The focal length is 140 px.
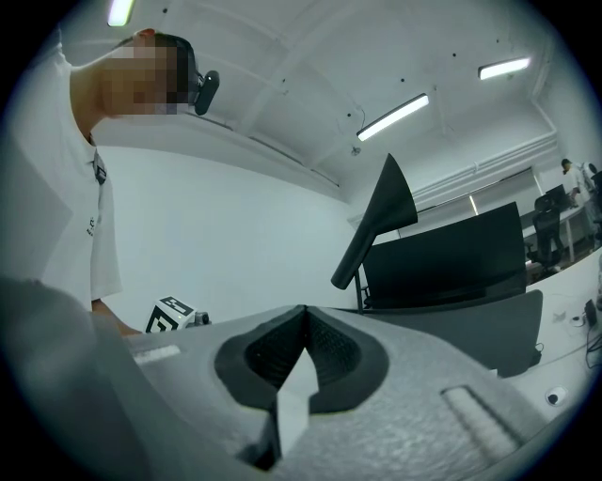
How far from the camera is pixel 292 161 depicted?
2568mm

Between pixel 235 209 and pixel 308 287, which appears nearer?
pixel 235 209

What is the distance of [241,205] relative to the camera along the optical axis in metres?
1.55

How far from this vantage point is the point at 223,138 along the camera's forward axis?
173.6cm

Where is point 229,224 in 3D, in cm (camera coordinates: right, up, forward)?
(-76.3, 14.4, 139.3)

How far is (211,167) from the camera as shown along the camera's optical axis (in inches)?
55.25

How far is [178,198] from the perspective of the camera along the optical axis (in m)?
1.08

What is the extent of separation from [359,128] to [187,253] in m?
3.21

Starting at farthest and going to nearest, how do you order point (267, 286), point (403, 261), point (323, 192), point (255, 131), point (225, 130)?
1. point (323, 192)
2. point (255, 131)
3. point (225, 130)
4. point (267, 286)
5. point (403, 261)

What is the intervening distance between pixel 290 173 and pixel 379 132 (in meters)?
2.04

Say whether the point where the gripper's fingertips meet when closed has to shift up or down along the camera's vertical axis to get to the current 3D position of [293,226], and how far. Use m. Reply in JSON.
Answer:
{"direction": "up", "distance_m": 0.206}

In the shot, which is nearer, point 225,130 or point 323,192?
point 225,130

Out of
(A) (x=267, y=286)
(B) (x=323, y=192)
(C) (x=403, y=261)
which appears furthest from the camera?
(B) (x=323, y=192)

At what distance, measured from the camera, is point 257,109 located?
1.65 meters

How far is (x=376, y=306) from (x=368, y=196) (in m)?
3.21

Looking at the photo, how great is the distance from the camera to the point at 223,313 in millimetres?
1085

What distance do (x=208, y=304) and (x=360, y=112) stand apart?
341.4cm

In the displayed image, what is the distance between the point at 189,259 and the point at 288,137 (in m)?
2.61

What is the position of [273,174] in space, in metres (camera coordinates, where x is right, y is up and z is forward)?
(-0.489, 1.055, 2.216)

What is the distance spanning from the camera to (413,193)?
2.29 meters

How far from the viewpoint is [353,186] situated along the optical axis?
345.1 cm

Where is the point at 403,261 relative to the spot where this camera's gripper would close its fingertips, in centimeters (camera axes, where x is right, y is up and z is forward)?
(37.9, -3.6, 35.4)

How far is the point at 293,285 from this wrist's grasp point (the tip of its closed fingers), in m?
1.66

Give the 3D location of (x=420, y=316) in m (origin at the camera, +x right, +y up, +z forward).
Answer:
(0.309, -0.206, 0.280)

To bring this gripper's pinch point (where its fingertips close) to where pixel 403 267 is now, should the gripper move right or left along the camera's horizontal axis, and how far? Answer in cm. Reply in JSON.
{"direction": "right", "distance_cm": 38.0}

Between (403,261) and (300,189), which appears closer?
(403,261)

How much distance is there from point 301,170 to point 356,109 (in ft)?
5.05
